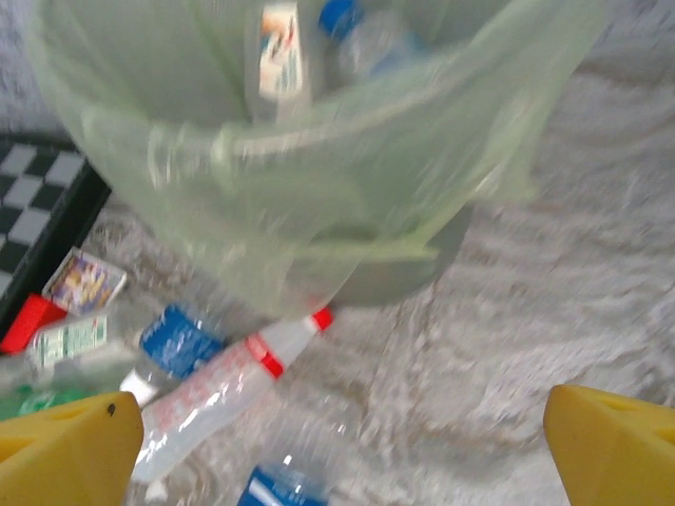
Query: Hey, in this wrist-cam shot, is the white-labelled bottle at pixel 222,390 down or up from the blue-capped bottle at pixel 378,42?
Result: down
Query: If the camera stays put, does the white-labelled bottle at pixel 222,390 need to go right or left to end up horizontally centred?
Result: right
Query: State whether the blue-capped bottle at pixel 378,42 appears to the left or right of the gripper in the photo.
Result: right
